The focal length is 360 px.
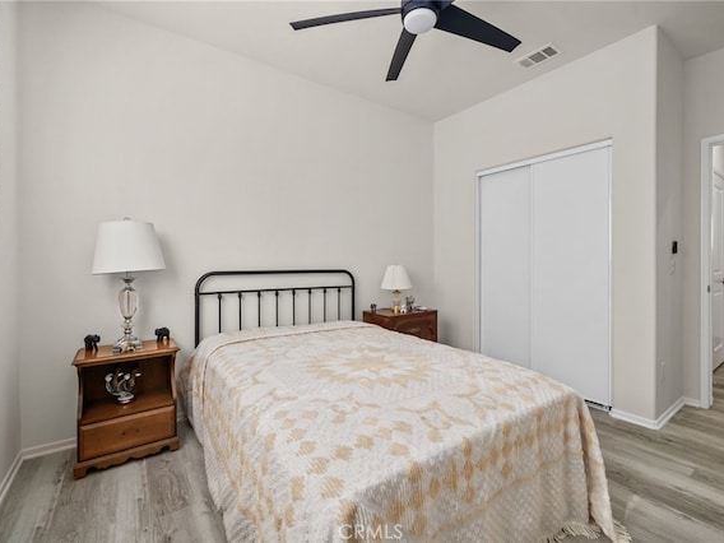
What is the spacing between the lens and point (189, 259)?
8.34 feet

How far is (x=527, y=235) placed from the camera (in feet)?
10.9

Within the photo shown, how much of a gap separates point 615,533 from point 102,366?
2.74 m

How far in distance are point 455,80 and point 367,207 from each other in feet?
4.41

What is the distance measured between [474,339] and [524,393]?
233 cm

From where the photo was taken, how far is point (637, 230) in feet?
8.35

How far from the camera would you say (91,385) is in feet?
7.09

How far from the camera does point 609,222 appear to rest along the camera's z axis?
107 inches

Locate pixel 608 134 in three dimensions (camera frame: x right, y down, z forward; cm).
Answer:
(184, -102, 268)

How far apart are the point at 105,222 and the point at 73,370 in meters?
0.92

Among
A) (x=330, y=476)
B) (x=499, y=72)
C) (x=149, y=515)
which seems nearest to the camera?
(x=330, y=476)

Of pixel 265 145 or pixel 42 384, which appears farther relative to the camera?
pixel 265 145

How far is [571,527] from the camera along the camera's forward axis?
146cm

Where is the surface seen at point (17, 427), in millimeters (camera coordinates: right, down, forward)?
(-1931, 874, 1992)

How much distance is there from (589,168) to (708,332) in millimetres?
1574

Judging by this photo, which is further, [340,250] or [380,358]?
[340,250]

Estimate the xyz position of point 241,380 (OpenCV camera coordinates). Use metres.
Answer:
(-0.55, 0.50, 1.63)

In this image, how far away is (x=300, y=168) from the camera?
120 inches

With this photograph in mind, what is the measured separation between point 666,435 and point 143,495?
3117 millimetres

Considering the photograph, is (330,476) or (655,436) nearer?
(330,476)

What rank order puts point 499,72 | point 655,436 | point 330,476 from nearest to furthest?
point 330,476
point 655,436
point 499,72

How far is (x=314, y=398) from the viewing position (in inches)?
54.2

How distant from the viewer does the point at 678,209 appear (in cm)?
278
